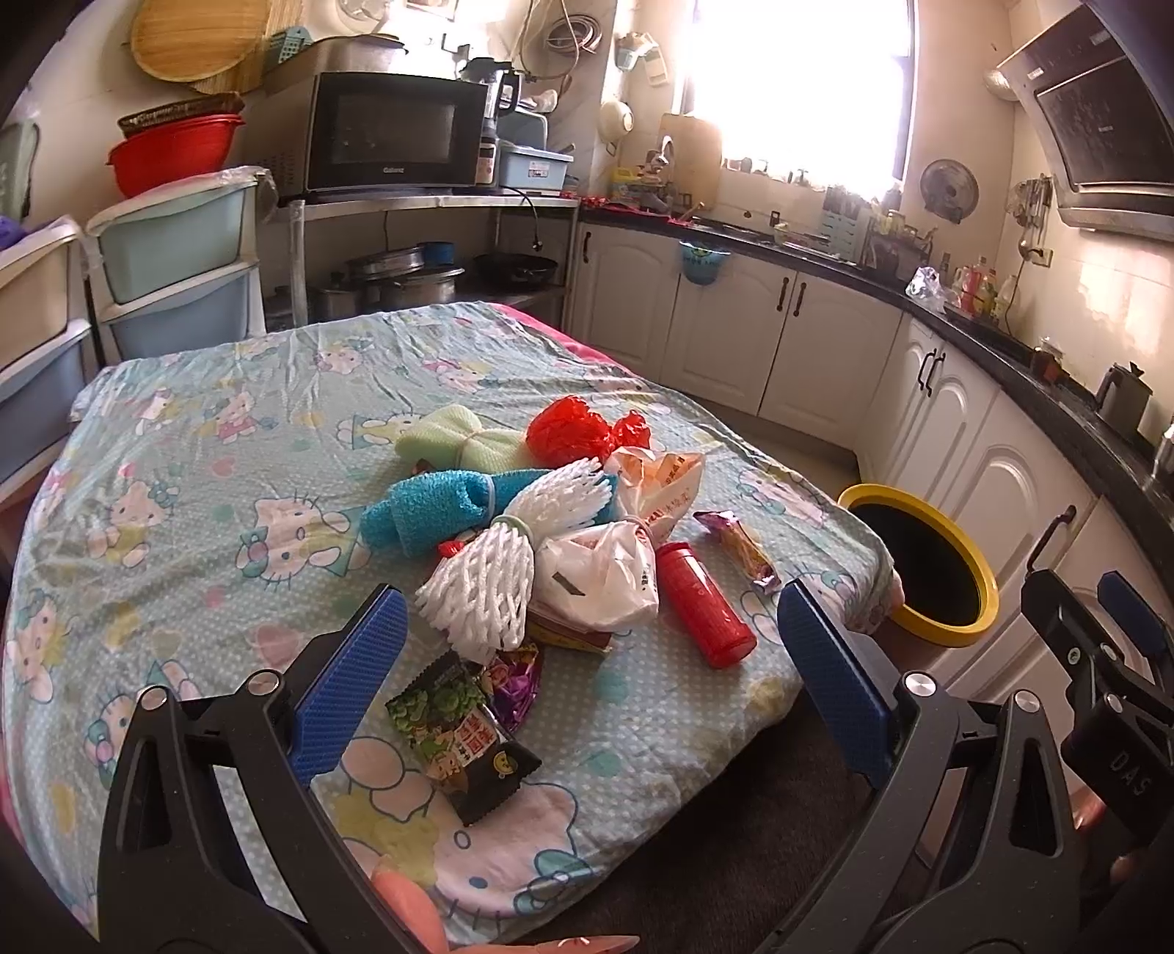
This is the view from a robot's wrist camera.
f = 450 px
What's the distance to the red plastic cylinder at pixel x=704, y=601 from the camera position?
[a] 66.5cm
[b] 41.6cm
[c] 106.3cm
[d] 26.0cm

[d] 26.0cm

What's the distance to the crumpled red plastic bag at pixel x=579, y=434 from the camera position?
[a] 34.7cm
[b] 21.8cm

[a] 34.7cm

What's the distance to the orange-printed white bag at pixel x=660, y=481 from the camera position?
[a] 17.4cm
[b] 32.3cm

[b] 32.3cm

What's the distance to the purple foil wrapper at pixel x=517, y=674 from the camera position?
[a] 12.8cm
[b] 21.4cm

[b] 21.4cm

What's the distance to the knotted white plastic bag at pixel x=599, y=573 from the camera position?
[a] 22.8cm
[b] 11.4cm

[a] 22.8cm

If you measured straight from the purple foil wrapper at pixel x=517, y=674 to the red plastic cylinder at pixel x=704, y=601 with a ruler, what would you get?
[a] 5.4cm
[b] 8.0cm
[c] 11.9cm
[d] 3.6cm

[c] 11.9cm

